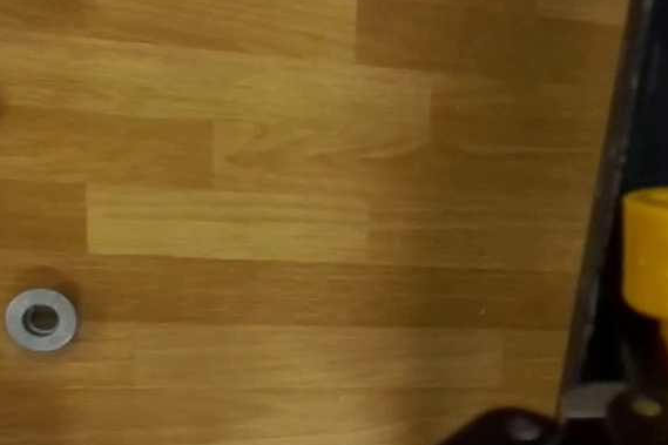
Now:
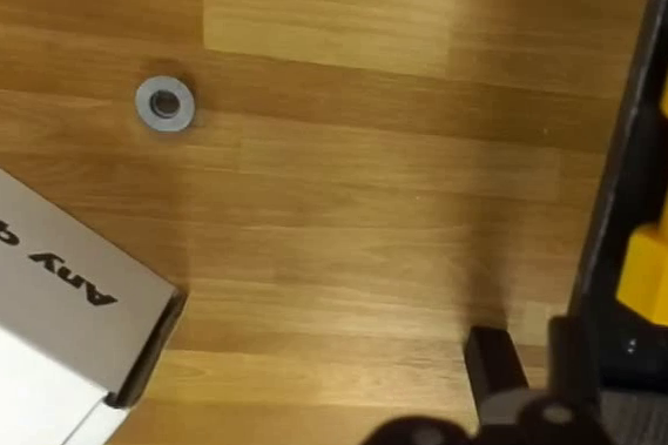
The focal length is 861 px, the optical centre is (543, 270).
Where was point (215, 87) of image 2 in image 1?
[102, 295]
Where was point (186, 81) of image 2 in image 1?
[66, 291]
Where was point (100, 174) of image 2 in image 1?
out of view
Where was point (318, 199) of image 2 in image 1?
[228, 409]
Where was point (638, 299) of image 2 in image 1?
out of view
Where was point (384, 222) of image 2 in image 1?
[306, 428]
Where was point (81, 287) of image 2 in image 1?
out of view
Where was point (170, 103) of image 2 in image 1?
[48, 318]
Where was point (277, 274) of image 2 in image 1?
out of view
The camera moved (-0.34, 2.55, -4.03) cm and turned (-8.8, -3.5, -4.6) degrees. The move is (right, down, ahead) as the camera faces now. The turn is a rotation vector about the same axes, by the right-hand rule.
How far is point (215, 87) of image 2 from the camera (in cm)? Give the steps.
In image 1: (102, 295)
Lens distortion: small
Without the rotation = (102, 295) rotated by (8.8, 3.5, 4.6) degrees = (167, 131)
Shift in x = 167 - 215 = -48 px
Pixels from centre = 167 - 543 = -376 px
Depth = (focal length * move right - pixels from centre * move ahead) / shift = (861 * (-0.34) - (-376) * (-4.03)) / (-48) = (-292.74 - 1515.28) / (-48) = -1808.02 / (-48) = 37.7 cm
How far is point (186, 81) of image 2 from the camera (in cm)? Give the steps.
In image 1: (66, 291)
Lens distortion: small
Without the rotation = (66, 291) rotated by (8.8, 3.5, 4.6) degrees = (133, 124)
Shift in x = 133 - 186 = -53 px
Pixels from centre = 133 - 543 = -410 px
Depth = (focal length * move right - pixels from centre * move ahead) / shift = (861 * (-0.34) - (-410) * (-4.03)) / (-53) = (-292.74 - 1652.3) / (-53) = -1945.04 / (-53) = 36.7 cm
